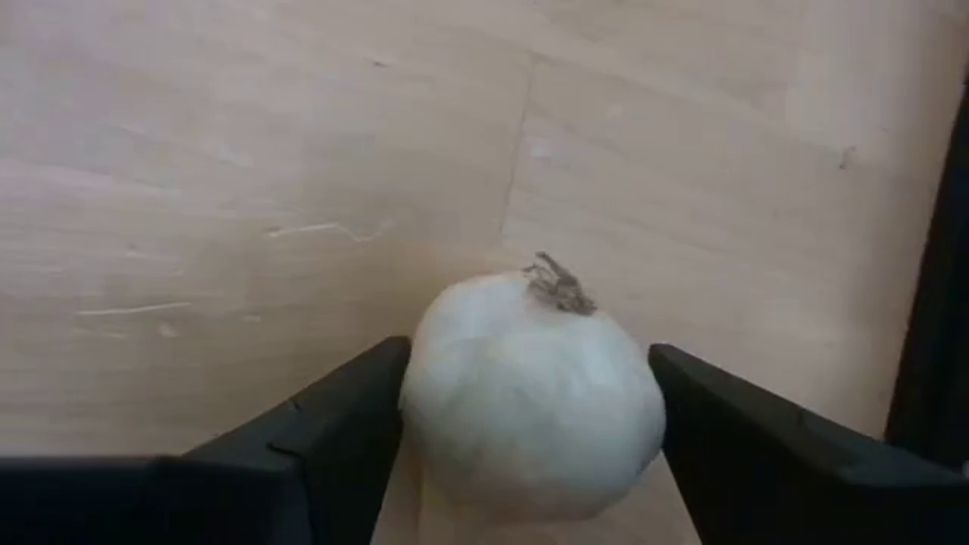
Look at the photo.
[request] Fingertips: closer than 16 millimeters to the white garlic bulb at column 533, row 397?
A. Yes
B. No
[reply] B. No
